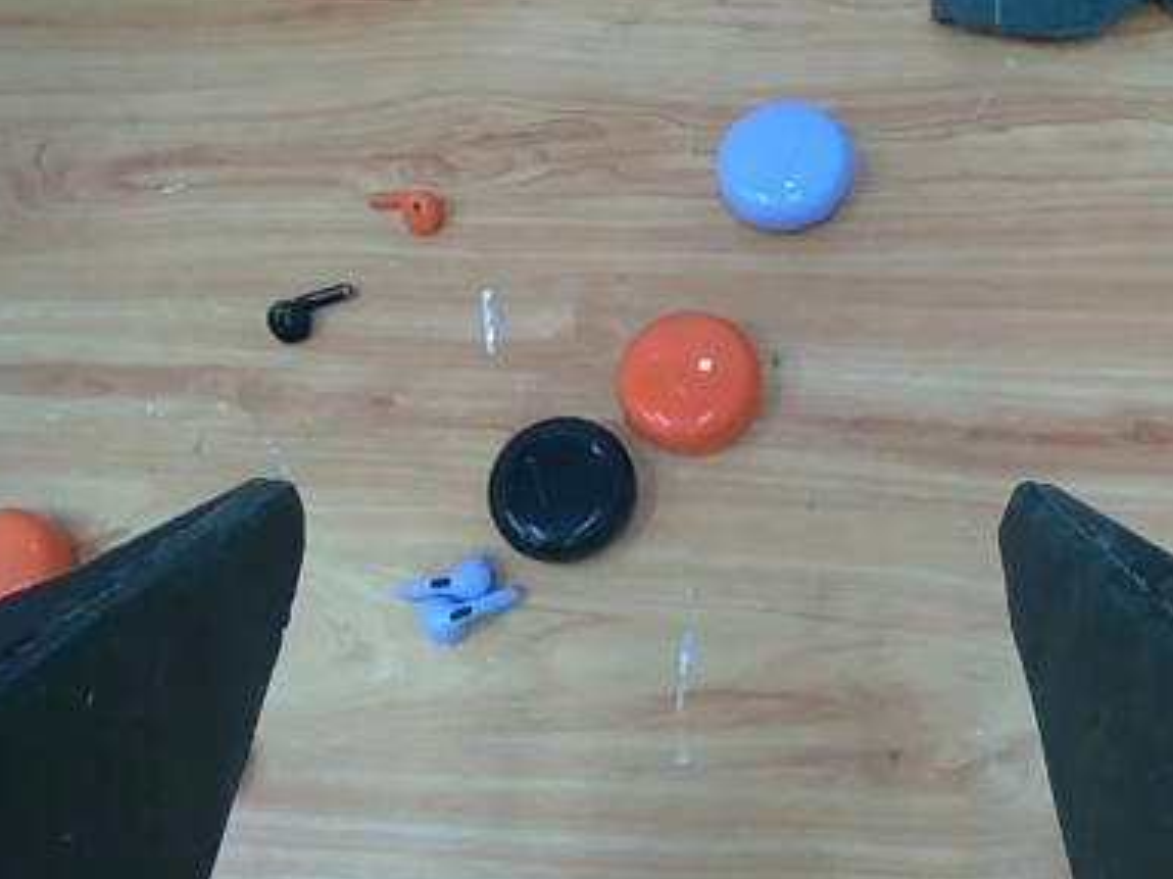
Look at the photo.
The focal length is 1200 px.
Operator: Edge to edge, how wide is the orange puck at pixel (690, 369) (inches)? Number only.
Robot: 1.9
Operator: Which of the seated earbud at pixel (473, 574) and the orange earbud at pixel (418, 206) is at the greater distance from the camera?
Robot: orange earbud
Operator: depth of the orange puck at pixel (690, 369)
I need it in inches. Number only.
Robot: 15.7
